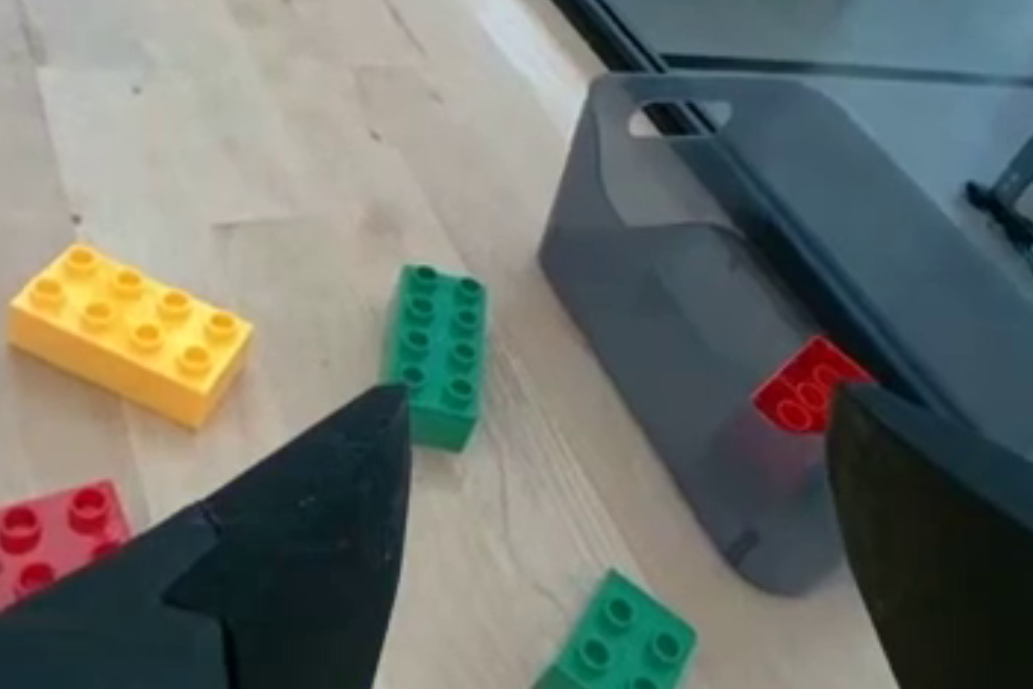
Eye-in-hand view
Query: Tapping the yellow brick located at (101, 322) on its right edge sends it which way, away from the centre or toward the centre of the image?
Result: away from the centre
Query: If the green studded plastic brick located at (607, 684) were nudged slightly to the left from the camera's view, would the green studded plastic brick located at (607, 684) and the yellow brick located at (101, 322) end up further apart or closer together?
Result: closer together
